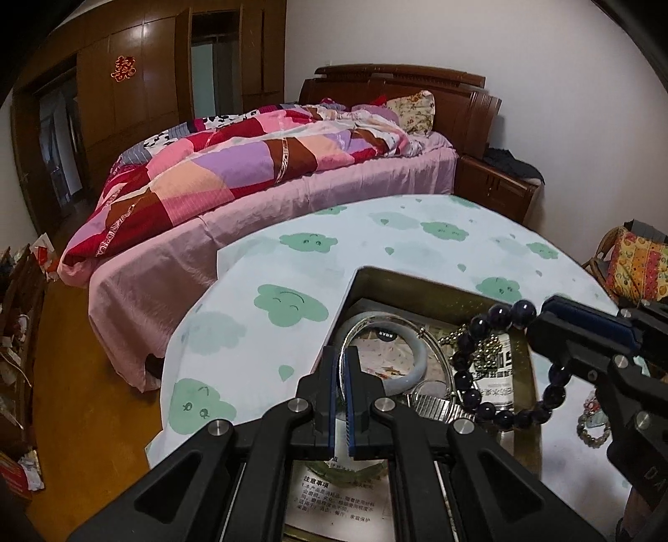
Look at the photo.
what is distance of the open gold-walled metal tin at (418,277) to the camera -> 0.199 m
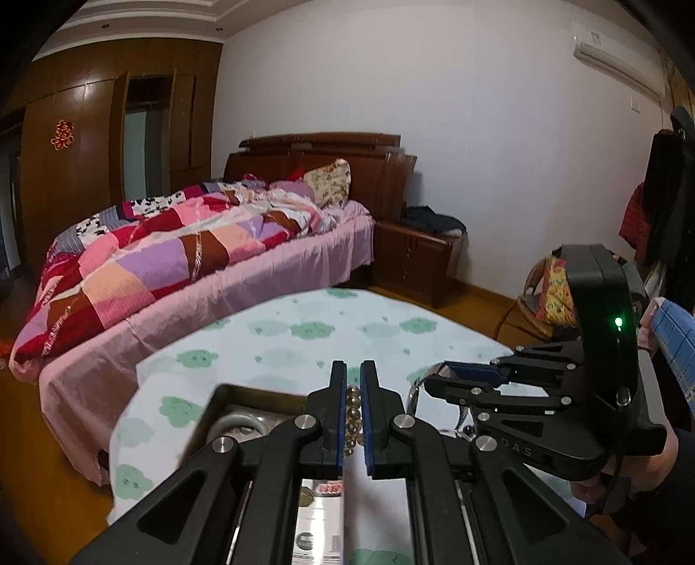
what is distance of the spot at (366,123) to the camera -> 1.757 m
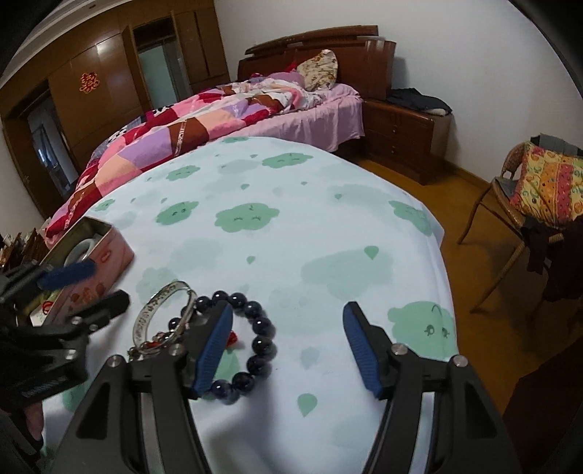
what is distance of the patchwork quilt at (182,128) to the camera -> 0.841 m
